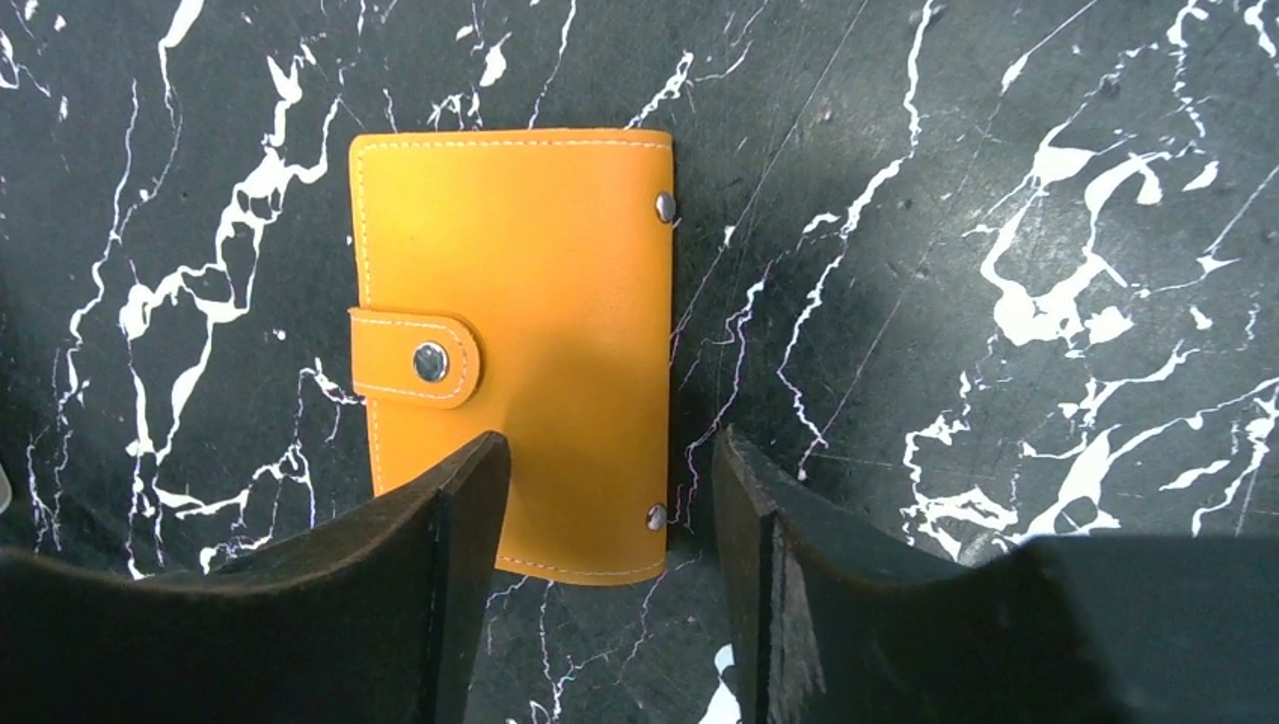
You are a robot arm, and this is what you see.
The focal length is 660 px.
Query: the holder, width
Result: 7.8 cm
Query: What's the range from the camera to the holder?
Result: 14.7 cm
